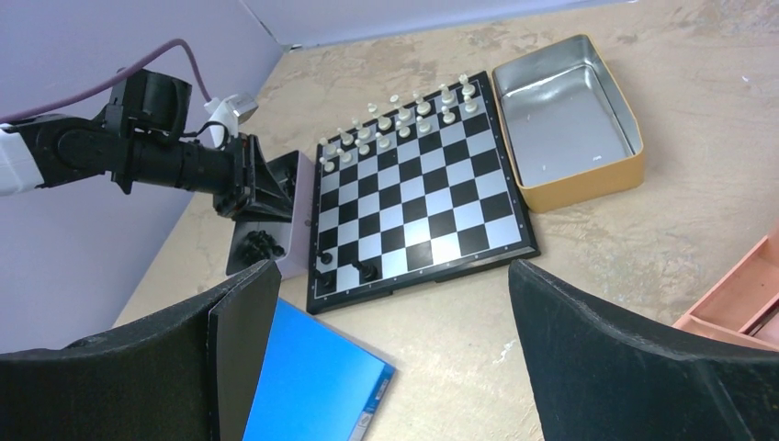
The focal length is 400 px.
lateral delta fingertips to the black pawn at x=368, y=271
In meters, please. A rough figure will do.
0.03 m left, approximately.
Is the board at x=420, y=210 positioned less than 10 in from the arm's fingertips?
No
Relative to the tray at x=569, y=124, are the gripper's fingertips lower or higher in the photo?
In the photo, the gripper's fingertips appear lower than the tray at x=569, y=124.
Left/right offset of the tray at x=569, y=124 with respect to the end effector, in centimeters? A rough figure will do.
Best guess: 20 cm right.
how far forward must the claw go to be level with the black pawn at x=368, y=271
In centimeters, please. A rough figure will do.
17 cm from the fingertips.
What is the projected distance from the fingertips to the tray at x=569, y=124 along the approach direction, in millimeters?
293 mm more.
